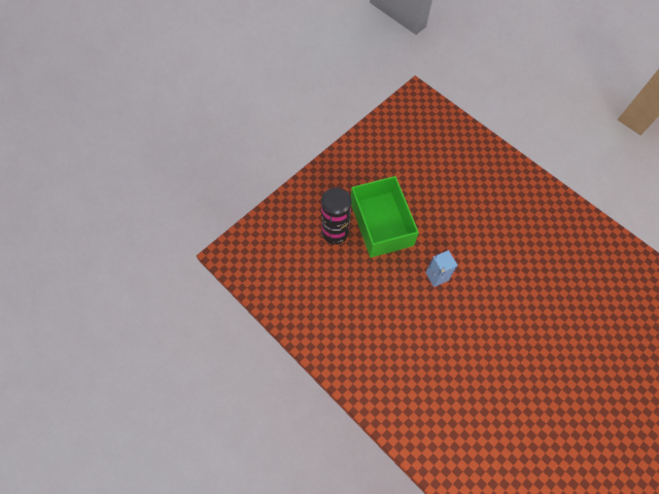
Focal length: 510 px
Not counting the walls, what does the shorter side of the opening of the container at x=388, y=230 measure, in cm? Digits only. 8.4
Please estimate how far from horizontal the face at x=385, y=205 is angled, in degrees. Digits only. 0
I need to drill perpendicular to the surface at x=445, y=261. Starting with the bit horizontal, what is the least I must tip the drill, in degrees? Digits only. 90
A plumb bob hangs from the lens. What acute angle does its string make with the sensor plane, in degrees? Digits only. 66
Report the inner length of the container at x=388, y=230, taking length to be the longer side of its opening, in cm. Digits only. 12.2
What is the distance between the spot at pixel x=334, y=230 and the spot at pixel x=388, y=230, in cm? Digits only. 13.1
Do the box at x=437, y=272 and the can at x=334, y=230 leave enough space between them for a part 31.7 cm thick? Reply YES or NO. NO.
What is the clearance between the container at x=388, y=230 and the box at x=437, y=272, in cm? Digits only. 5.9
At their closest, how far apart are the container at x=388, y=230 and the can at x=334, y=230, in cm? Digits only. 2.3
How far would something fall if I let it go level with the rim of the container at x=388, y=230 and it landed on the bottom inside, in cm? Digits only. 5.7
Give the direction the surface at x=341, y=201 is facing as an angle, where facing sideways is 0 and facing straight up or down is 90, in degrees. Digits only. 90
